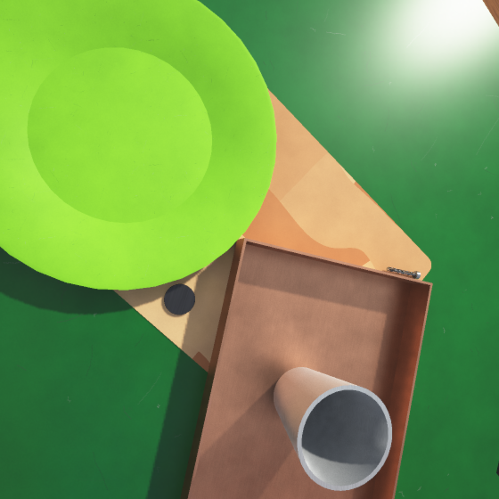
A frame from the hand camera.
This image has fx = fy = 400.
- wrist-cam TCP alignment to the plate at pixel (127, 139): Left 95 millimeters, then up 56 millimeters
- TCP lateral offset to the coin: Left 56 millimeters
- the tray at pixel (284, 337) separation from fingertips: 259 millimeters
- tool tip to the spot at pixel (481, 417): 398 millimeters
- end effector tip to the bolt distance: 316 millimeters
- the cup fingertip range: 261 millimeters
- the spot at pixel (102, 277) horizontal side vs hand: Left
